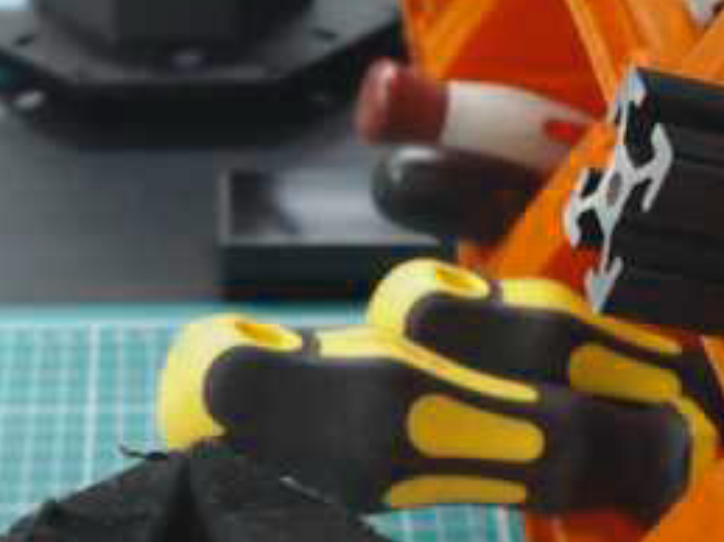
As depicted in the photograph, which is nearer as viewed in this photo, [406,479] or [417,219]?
[406,479]

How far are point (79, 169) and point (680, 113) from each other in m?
0.533

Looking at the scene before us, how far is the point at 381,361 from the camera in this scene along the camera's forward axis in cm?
30.2

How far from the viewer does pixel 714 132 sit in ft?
0.639

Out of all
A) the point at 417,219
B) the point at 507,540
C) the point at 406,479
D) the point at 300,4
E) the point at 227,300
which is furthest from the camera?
the point at 300,4

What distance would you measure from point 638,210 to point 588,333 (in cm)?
14.5

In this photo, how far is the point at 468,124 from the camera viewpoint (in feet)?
1.344

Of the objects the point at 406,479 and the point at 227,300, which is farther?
the point at 227,300

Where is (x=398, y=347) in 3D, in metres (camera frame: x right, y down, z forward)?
(0.006, 0.013, 0.307)

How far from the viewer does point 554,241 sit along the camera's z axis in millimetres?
359

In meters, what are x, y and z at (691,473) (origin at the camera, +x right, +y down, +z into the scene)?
(0.056, 0.035, 0.317)

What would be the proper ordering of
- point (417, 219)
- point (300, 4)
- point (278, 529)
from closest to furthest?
point (278, 529), point (417, 219), point (300, 4)

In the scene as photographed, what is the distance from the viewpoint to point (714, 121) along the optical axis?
19.4 cm

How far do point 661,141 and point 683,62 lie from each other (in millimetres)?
68

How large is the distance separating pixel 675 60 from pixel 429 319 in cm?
8.2

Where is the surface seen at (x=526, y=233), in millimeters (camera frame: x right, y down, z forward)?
(33, -7, 375)

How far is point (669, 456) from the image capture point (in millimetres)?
319

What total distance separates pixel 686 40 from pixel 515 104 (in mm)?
152

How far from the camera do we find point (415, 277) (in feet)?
1.097

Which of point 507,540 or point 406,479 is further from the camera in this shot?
point 507,540

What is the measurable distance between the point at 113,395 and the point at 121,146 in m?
0.160

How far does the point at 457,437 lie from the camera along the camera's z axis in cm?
30.4

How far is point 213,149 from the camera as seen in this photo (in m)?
0.722
